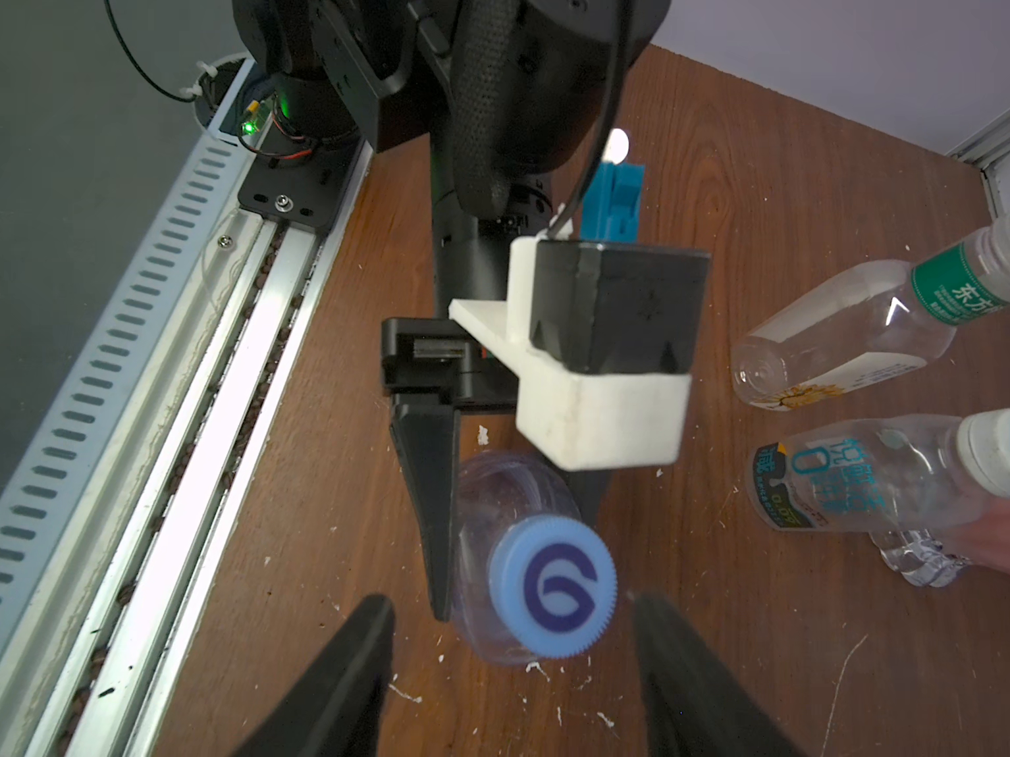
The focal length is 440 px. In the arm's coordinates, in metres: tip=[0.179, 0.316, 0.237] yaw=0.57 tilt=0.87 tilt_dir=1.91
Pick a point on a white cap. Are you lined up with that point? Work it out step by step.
White cap: pixel (1007, 445)
Where the gripper would land if it went straight down: (445, 589)
Gap right in the picture ≈ 0.284 m
Gap up in the picture ≈ 0.061 m
Picture right, in the arm's axes = (cos(yaw), sin(yaw)) = (cos(0.57), sin(0.57)) = (0.842, 0.540)
Picture up, in the arm's axes = (-sin(yaw), cos(yaw)) = (-0.540, 0.842)
Move = gap right × picture right + gap up × picture up = 0.284 × (0.842, 0.540) + 0.061 × (-0.540, 0.842) = (0.206, 0.205) m
Goal = tip + move = (0.179, 0.316) + (0.206, 0.205) = (0.385, 0.521) m
Length of the move = √(0.206² + 0.205²) = 0.291 m
Lined up (within 0.02 m)? 0.291 ≥ 0.02, so no
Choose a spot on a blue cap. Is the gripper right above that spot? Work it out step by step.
Blue cap: pixel (550, 569)
Where the gripper would land if it went straight down: (445, 589)
Gap right in the picture ≈ 0.018 m
Gap up in the picture ≈ 0.009 m
Picture right, in the arm's axes = (cos(yaw), sin(yaw)) = (cos(0.57), sin(0.57)) = (0.842, 0.540)
Picture up, in the arm's axes = (-sin(yaw), cos(yaw)) = (-0.540, 0.842)
Move = gap right × picture right + gap up × picture up = 0.018 × (0.842, 0.540) + 0.009 × (-0.540, 0.842) = (0.010, 0.017) m
Goal = tip + move = (0.179, 0.316) + (0.010, 0.017) = (0.189, 0.333) m
Length of the move = √(0.010² + 0.017²) = 0.01972 m
Lined up (within 0.02 m)? 0.01972 < 0.02, so yes
